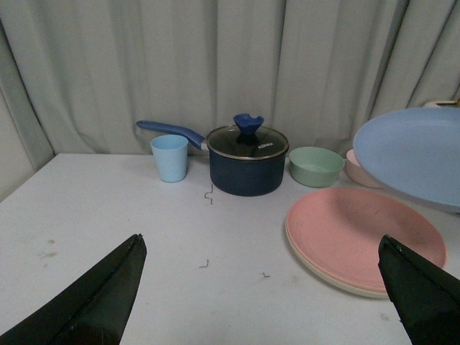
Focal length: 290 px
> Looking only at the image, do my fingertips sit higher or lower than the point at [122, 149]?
Lower
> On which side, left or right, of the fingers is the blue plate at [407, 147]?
Right
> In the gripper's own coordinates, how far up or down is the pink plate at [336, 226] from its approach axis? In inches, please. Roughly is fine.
Down 10 inches
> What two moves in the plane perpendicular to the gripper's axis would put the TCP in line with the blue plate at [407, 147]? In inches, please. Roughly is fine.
Right 11 inches / down 5 inches
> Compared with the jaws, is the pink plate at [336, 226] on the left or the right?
Right
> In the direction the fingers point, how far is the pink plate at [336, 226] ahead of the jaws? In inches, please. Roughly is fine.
12 inches
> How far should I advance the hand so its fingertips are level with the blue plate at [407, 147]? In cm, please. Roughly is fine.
33 centimeters
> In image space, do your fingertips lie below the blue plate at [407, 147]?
Yes
